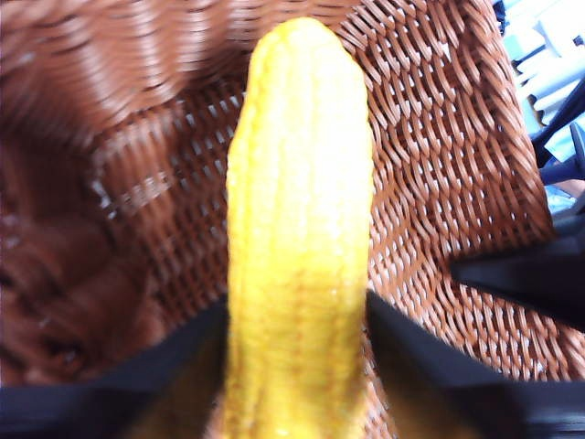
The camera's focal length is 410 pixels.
**Question:** How far does the camera sit from the bumpy yellow vegetable located at x=297, y=230? Tell me briefly.
**Answer:** The z-distance from the camera to the bumpy yellow vegetable located at x=297, y=230 is 12 centimetres.

**Question:** Checking: how far is the surface at x=552, y=230 from the bumpy yellow vegetable located at x=297, y=230? Tell me briefly.
**Answer:** Straight-line distance, the surface at x=552, y=230 to the bumpy yellow vegetable located at x=297, y=230: 15 centimetres.

**Question:** Please report the distance between the lens and the surface at x=259, y=69. Tell me briefly.
**Answer:** From the lens, the surface at x=259, y=69 is about 12 centimetres away.

**Question:** camera distance: the surface at x=194, y=272 less than the surface at x=23, y=380? (Y/N)
**Answer:** N.

**Question:** How far off is the surface at x=552, y=230 from whoever took this picture? Tell me briefly.
**Answer:** From the lens, the surface at x=552, y=230 is about 21 centimetres away.

**Question:** What's the distance to the surface at x=498, y=98 from the camera position? Tell me briefly.
**Answer:** The range from the camera to the surface at x=498, y=98 is 19 centimetres.

